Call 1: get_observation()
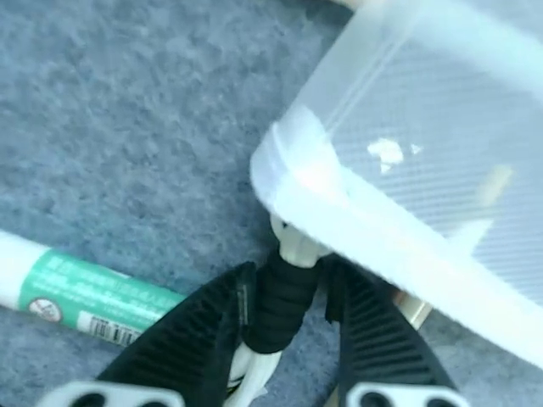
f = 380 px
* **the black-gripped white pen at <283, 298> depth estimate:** 10.7 centimeters
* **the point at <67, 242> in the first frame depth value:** 12.2 centimeters
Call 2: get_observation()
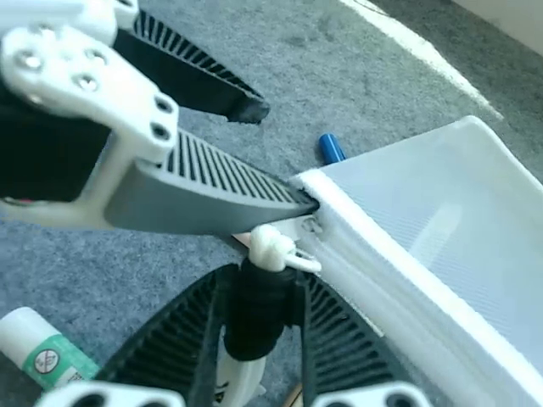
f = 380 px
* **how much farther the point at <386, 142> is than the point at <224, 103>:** 12.1 centimeters
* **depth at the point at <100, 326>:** 18.7 centimeters
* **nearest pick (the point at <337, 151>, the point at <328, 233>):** the point at <328, 233>
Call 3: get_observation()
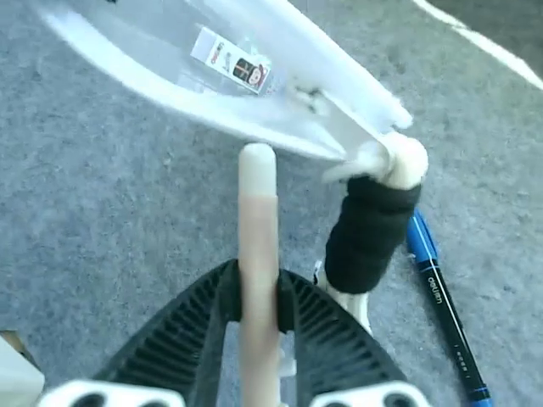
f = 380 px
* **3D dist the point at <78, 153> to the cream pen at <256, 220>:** 20.5 centimeters
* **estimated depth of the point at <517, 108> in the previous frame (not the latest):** 32.9 centimeters
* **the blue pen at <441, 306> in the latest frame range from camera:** 20.9 centimeters
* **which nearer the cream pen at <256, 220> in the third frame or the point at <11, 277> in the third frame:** the cream pen at <256, 220> in the third frame
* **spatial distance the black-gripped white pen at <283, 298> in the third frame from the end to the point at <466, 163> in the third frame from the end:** 6.4 centimeters
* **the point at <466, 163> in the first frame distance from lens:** 10.8 centimeters
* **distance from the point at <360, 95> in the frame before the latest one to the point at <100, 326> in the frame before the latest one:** 24.3 centimeters
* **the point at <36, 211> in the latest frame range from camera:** 24.9 centimeters
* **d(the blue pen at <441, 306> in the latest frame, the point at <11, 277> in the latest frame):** 24.9 centimeters
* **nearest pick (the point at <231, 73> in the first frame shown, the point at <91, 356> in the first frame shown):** the point at <231, 73> in the first frame shown
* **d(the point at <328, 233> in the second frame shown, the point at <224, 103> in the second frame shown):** 7.0 centimeters
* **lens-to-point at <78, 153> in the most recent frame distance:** 27.1 centimeters
